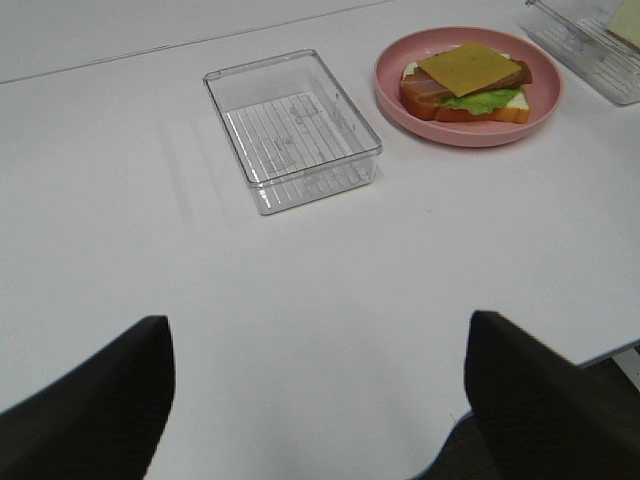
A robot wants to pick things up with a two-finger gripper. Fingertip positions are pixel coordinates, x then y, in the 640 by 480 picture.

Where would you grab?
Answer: [[310, 106], [344, 83]]

